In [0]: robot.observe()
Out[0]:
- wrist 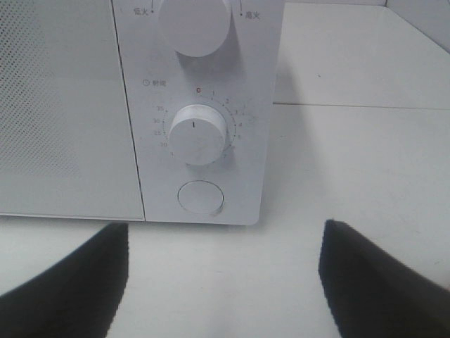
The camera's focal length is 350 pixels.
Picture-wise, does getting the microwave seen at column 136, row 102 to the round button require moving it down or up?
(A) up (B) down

B

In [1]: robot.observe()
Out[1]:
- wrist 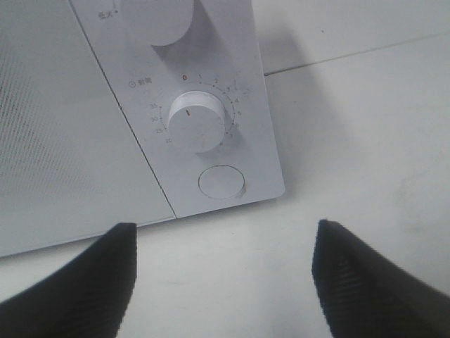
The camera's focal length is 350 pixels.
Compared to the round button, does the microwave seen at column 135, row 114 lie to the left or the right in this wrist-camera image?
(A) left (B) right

A

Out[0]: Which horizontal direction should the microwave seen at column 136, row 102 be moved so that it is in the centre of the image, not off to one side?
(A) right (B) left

A

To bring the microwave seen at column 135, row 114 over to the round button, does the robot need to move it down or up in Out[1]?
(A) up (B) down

B

